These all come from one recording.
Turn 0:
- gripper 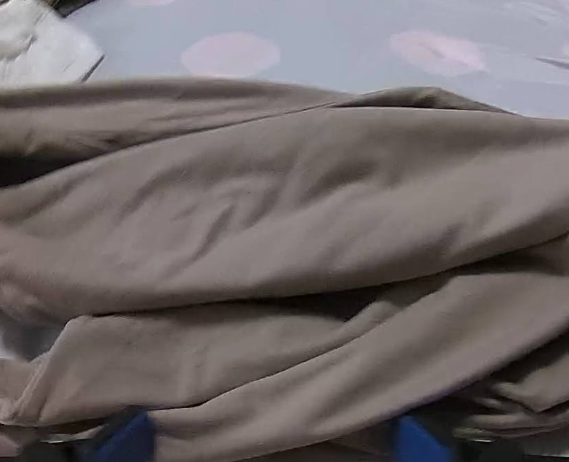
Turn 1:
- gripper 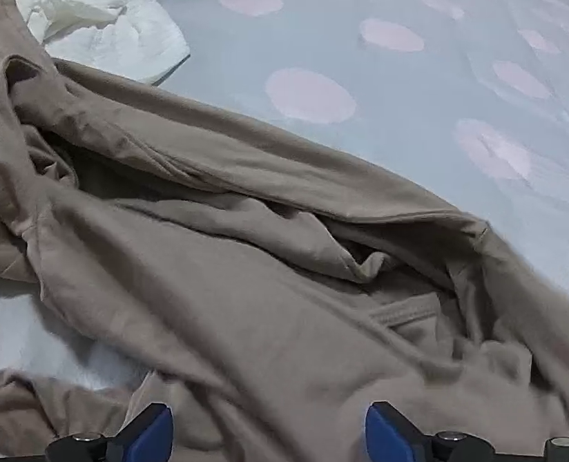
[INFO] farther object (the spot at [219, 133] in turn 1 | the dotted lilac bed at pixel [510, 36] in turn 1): the dotted lilac bed at pixel [510, 36] in turn 1
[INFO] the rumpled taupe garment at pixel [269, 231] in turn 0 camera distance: 16.7 cm
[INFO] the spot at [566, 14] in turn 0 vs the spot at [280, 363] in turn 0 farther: the spot at [566, 14] in turn 0
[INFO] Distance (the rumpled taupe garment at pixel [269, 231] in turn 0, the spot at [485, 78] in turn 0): 24.1 cm
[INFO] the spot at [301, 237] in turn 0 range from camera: 16.1 cm
